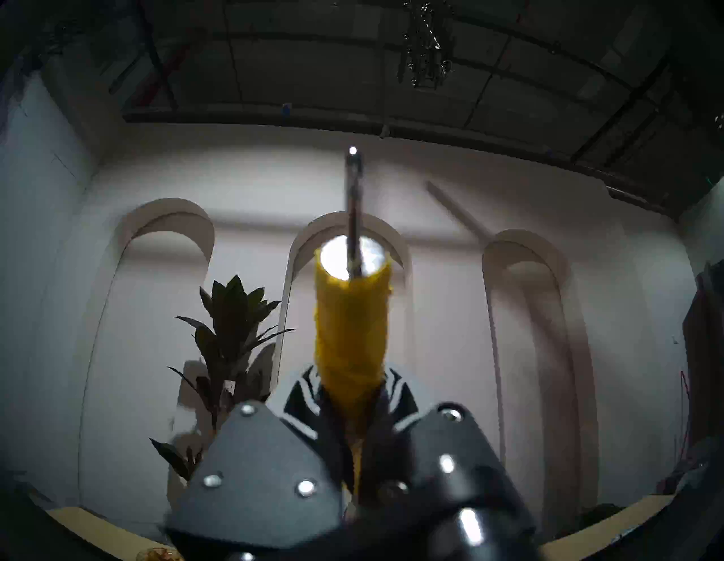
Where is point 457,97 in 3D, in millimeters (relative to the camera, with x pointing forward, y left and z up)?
(3346, -1336, 2391)

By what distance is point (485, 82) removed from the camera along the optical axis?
10.152ft

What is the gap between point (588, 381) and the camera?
5.353 ft

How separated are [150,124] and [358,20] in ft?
7.50

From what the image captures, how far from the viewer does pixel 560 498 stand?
1.44 meters

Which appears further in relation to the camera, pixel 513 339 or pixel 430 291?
pixel 513 339

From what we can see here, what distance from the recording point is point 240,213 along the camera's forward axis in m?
1.81

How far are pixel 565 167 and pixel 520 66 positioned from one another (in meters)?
1.57

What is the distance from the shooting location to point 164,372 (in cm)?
154.4

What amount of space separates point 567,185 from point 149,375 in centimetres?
362.7

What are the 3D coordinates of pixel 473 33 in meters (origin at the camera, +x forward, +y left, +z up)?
(2.513, -1.285, 2.680)

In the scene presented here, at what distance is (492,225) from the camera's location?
1984mm

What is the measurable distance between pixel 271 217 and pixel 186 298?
2.548 feet

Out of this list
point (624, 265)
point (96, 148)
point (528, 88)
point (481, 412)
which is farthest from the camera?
point (528, 88)

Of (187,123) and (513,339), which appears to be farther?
(187,123)

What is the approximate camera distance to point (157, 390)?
4.923ft

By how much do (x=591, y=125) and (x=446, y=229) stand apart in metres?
4.01

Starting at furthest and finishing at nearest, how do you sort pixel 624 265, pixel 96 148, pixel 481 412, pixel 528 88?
1. pixel 528 88
2. pixel 624 265
3. pixel 96 148
4. pixel 481 412

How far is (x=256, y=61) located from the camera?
2.80 m

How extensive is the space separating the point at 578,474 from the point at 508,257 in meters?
1.69

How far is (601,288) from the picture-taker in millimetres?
1867

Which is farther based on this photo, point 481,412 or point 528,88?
point 528,88

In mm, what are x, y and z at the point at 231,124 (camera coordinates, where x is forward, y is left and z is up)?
(2142, 1037, 1282)
